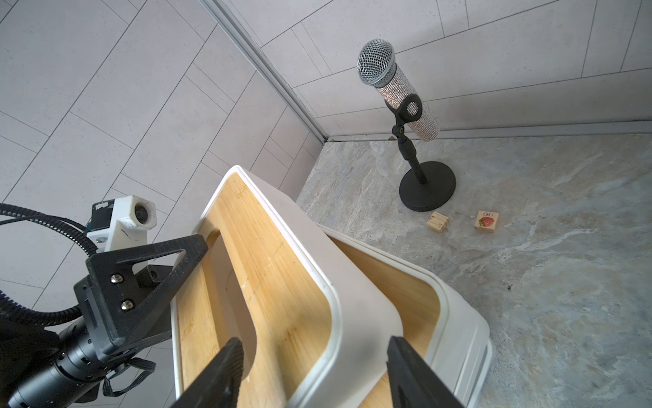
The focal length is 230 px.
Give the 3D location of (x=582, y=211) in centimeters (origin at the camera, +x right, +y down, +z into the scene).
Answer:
(40.3, -0.7, 34.4)

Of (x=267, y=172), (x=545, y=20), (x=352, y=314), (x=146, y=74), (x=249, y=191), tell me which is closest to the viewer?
(x=352, y=314)

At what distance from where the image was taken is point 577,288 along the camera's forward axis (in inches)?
12.41

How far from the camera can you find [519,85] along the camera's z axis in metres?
0.385

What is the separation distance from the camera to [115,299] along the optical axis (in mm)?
185

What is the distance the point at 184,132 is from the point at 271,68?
30.5cm

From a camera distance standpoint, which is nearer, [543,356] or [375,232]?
[543,356]

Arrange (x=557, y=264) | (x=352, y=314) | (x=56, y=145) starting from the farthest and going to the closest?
(x=56, y=145) > (x=557, y=264) > (x=352, y=314)

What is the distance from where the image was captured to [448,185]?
18.72 inches

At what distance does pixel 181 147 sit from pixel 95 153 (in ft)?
0.563

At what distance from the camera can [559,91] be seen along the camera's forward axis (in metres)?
0.366

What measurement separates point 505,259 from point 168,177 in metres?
0.759

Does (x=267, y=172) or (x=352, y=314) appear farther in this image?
(x=267, y=172)

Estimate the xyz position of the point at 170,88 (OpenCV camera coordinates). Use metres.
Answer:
(-0.363, -0.297, 0.570)

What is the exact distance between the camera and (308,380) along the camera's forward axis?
8.7cm

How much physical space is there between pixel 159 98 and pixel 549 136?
0.833 meters

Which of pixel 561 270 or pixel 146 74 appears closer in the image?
pixel 561 270

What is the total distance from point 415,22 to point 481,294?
17.38 inches

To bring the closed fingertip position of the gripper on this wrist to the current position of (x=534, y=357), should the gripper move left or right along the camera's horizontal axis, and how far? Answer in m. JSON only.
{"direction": "right", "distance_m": 0.302}

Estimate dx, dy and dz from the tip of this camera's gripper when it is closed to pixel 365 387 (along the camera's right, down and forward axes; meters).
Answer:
(0.022, 0.022, 0.009)

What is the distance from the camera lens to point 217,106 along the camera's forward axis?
640 millimetres

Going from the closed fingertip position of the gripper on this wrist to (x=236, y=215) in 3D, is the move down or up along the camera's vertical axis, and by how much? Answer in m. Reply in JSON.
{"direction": "up", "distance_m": 0.051}

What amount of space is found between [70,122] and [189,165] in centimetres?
23.3

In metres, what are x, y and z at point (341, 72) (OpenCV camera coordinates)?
(0.064, -0.335, 0.571)

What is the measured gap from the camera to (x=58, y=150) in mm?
478

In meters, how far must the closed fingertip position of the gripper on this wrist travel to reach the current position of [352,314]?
0.019

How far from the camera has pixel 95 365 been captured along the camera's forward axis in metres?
0.206
